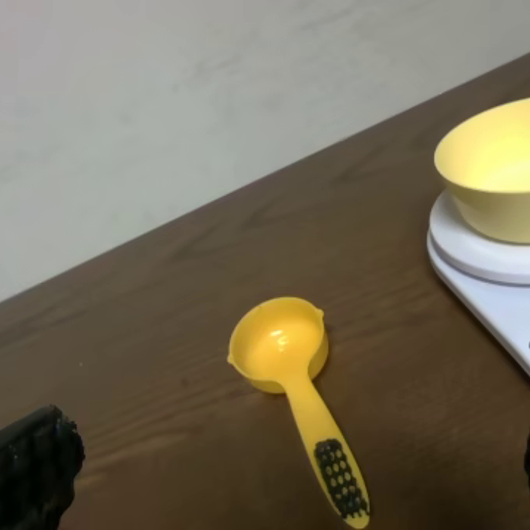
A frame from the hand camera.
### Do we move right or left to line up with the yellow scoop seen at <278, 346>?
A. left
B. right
A

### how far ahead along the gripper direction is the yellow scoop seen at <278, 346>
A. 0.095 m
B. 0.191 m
B

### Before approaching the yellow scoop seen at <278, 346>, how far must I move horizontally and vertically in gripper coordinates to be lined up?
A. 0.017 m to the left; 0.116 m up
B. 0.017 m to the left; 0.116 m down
B

